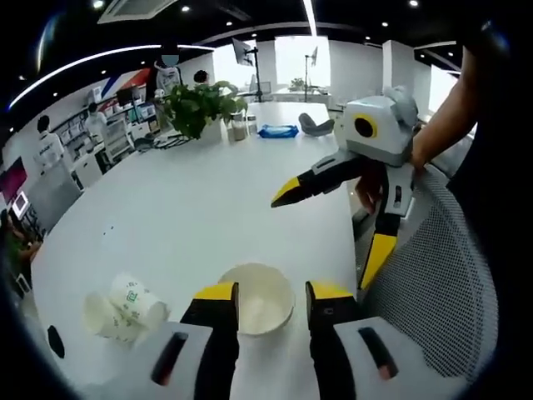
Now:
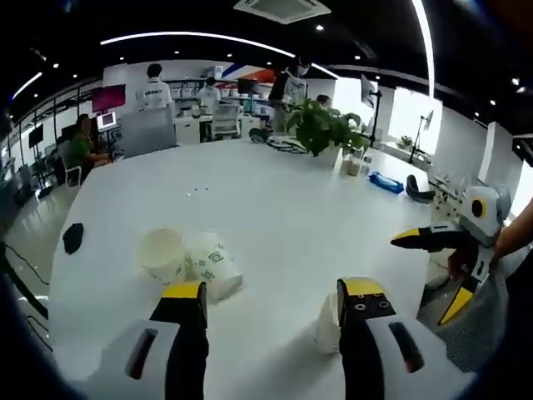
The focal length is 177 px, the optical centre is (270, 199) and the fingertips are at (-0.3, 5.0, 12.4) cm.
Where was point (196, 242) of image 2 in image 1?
[113, 291]
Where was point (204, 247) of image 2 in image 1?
[119, 293]
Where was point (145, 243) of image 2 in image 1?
[86, 312]
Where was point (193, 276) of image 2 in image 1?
[131, 319]
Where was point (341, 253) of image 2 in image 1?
[247, 226]
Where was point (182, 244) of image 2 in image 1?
[105, 299]
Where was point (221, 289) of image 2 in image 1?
[154, 320]
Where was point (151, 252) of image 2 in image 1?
[92, 317]
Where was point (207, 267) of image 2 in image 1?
[131, 309]
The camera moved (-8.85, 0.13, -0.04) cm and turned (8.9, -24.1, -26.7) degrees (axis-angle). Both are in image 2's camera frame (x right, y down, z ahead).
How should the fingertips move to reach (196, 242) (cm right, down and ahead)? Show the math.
Match in image 1: (113, 291)
Lens distortion: too large to triangulate
Depth by eye ≈ 22.9 cm
Right of the camera ≈ -10.4 cm
Down from the camera ≈ 6.1 cm
Offset = (right, down, depth) - fingertips = (-10.4, 6.1, 22.9) - (-0.3, 5.0, 12.4) = (-10.1, 1.1, 10.5) cm
Between the fingers? no
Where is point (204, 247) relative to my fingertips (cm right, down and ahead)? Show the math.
Match in image 1: (119, 293)
Lens distortion: too large to triangulate
Depth by eye ≈ 22.5 cm
Right of the camera ≈ -9.1 cm
Down from the camera ≈ 6.7 cm
Offset = (right, down, depth) - fingertips = (-9.1, 6.7, 22.5) - (-0.3, 5.0, 12.4) = (-8.8, 1.7, 10.1) cm
Between the fingers? no
